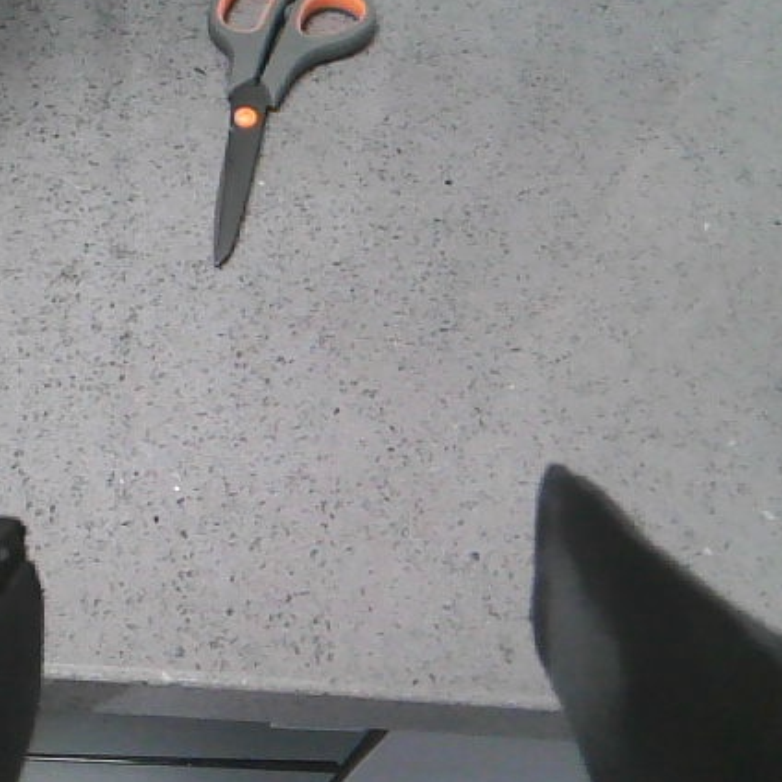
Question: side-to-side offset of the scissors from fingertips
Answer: 0.8 cm left.

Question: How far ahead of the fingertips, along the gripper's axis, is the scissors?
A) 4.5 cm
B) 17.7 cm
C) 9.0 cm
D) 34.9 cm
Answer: D)

